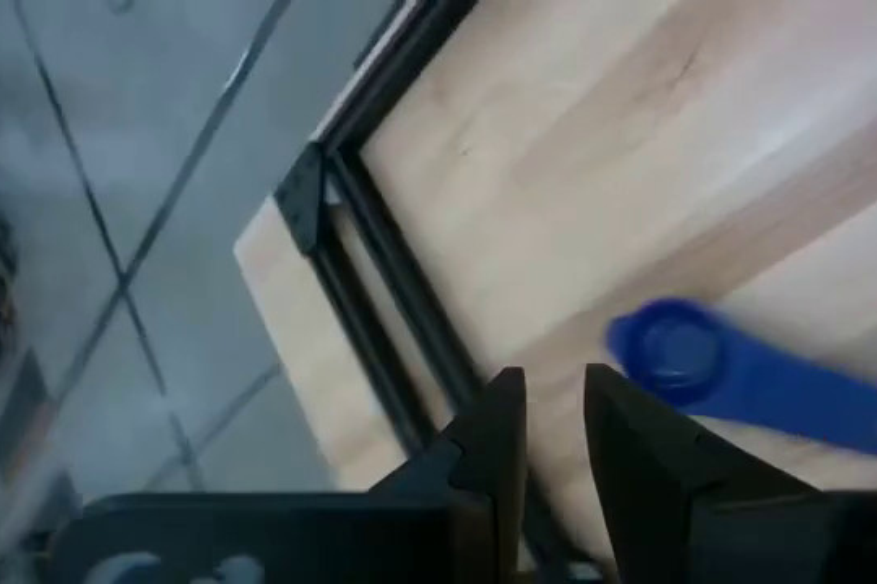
How far is the blue cup in front of your fingers, counting only the gripper's forward direction?
A: 0.053 meters
B: 0.109 meters
-> B
Is the blue cup leftward or rightward of the gripper?
A: right
B: left
-> A
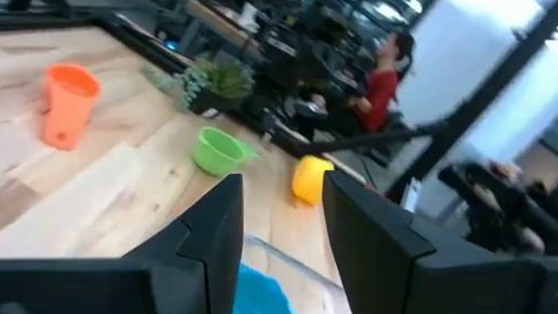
How far is the orange cup in front of your fingers, counting only the gripper's forward direction?
A: 0.287 meters
B: 0.178 meters
C: 0.742 meters
D: 0.461 meters
-> A
Is the orange cup leftward or rightward of the gripper?
A: right
B: left
-> B
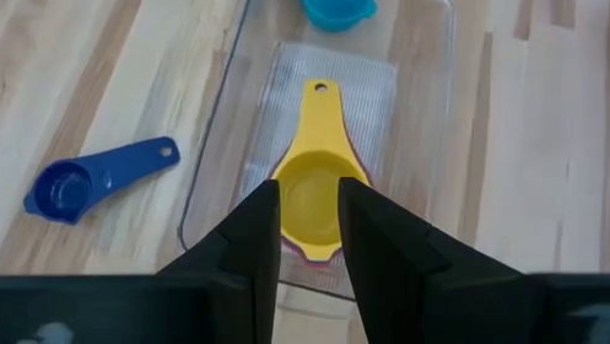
How far is the yellow cup at [312, 191] in front of your fingers, counting only the gripper's forward direction?
A: 0.425 meters
B: 0.285 meters
C: 0.191 meters
D: 0.128 meters
-> C
Is the yellow cup at [312, 191] leftward or rightward of the gripper?
A: left
B: right
-> B
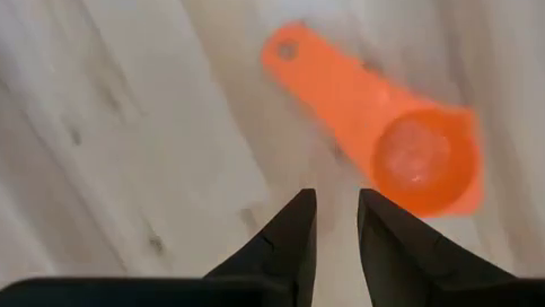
How far is the orange measuring cup at [390, 123] in front of your fingers, counting only the gripper's forward direction?
A: 0.020 meters
B: 0.181 meters
C: 0.087 meters
D: 0.042 meters
-> C
Is the orange measuring cup at [390, 123] leftward or rightward of the gripper?
A: right
B: left
-> A
